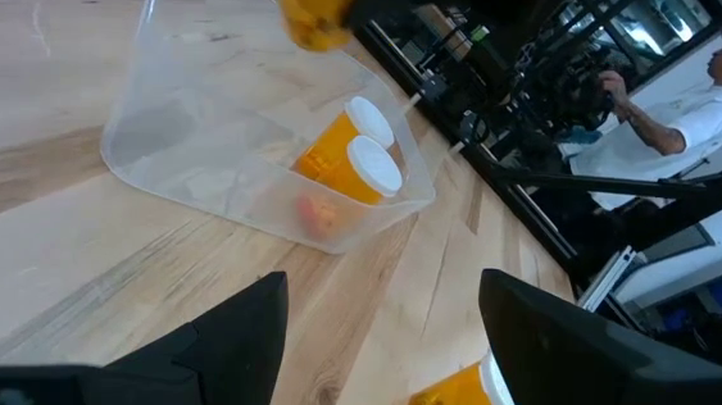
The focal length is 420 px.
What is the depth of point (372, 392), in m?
0.254
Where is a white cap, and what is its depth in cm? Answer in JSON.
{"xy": [371, 160], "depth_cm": 27.1}
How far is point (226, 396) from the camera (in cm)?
6.8
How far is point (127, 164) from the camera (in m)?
0.221
